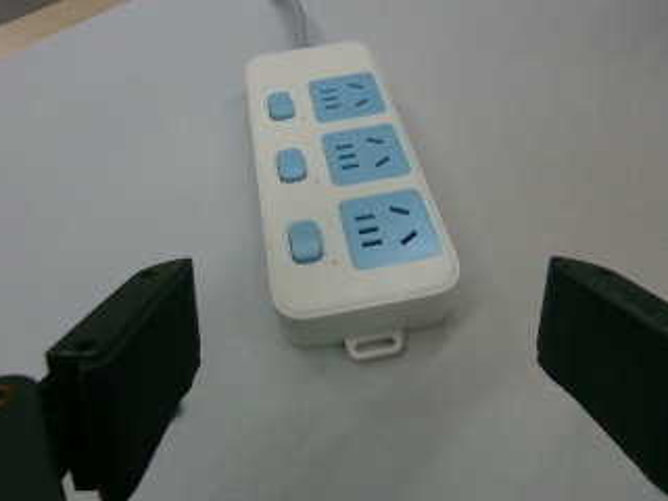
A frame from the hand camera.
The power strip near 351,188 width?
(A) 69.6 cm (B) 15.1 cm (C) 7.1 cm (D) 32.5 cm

C

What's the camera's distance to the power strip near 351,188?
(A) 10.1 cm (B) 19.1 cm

B

